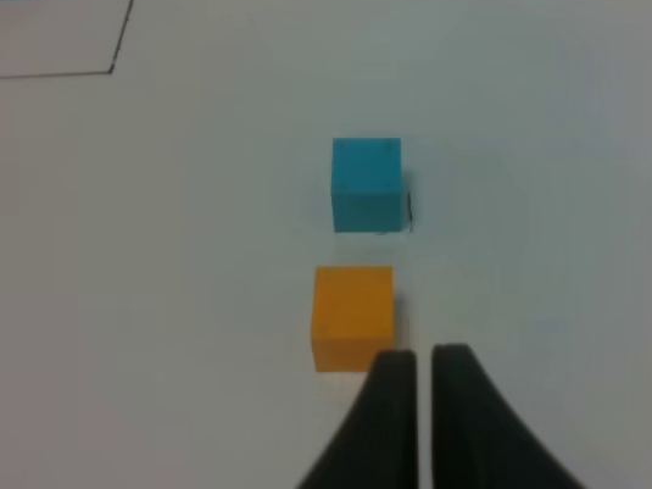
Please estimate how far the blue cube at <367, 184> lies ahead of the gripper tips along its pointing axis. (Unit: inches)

11.3 inches more.

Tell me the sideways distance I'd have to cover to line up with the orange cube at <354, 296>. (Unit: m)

Best guess: 0.015 meters to the left.

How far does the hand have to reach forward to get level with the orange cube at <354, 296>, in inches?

Roughly 8.9 inches.

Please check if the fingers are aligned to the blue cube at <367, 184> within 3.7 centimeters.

no

